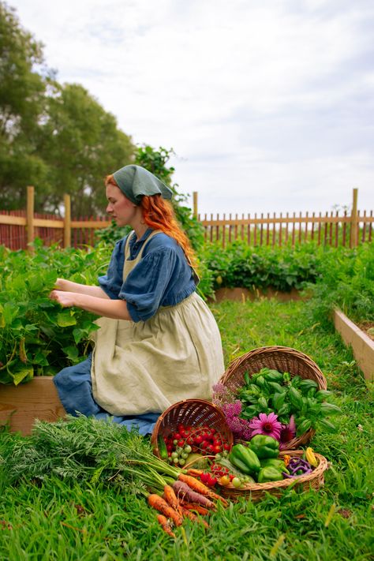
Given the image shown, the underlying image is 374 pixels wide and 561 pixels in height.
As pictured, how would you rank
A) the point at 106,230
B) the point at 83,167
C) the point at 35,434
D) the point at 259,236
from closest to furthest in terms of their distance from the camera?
1. the point at 35,434
2. the point at 106,230
3. the point at 259,236
4. the point at 83,167

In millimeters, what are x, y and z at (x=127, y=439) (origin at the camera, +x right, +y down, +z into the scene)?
(-273, 730, 2240)

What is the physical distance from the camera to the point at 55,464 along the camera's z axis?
2.12 meters

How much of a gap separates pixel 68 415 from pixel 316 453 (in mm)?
1185

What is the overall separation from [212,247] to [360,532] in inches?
289

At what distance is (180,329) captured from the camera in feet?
9.17

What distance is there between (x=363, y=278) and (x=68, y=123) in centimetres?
2399

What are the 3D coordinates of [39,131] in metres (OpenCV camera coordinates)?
(-7.53, -7.63, 25.03)

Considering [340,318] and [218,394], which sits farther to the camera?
[340,318]

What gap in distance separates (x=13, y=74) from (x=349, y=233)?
16869 millimetres

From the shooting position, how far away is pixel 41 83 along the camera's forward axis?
23.3 metres

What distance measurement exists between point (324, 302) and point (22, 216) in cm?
924

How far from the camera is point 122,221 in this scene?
2.82 meters

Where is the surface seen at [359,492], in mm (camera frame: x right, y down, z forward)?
(714, 879, 2025)

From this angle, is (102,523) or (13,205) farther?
(13,205)

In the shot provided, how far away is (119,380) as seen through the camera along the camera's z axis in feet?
8.68

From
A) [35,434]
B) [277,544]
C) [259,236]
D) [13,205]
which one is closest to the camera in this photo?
[277,544]

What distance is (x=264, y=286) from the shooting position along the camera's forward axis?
7754 mm

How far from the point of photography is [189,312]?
2854 mm

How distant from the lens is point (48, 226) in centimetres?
1319

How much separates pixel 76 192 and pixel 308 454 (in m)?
28.9

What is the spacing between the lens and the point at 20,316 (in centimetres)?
269

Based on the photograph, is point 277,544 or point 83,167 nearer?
point 277,544
